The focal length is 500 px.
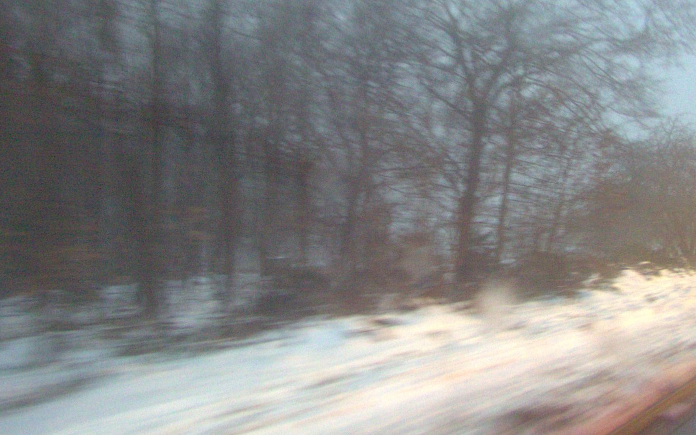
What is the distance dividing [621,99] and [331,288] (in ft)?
42.5

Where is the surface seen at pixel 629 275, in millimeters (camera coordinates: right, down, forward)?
(6367, 1255, 11113)

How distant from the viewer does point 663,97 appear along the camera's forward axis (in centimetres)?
1723

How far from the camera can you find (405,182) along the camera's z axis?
757cm

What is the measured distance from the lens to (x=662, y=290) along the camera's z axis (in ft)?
32.4

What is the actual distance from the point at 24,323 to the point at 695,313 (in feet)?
46.5

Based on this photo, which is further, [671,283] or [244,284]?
[671,283]

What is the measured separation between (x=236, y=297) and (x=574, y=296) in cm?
587

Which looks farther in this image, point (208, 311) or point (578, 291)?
point (208, 311)

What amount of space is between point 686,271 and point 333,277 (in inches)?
462

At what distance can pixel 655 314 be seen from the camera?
301 inches

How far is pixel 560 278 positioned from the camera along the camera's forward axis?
11.0 meters

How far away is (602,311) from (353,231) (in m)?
4.29

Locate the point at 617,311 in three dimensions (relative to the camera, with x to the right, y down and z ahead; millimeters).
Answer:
(4148, 1399, 7579)

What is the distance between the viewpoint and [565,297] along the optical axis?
950cm

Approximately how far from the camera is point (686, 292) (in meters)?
9.50

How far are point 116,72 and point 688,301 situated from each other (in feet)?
31.9

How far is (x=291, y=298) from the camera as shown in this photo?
7108 mm

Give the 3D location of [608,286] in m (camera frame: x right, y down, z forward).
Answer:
(5.36, 1.35, 10.11)

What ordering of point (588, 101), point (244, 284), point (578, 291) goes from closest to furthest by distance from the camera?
1. point (244, 284)
2. point (578, 291)
3. point (588, 101)

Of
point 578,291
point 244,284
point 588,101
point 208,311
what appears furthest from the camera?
point 588,101

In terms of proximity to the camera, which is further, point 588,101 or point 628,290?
point 588,101

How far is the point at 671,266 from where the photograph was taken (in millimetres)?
13177
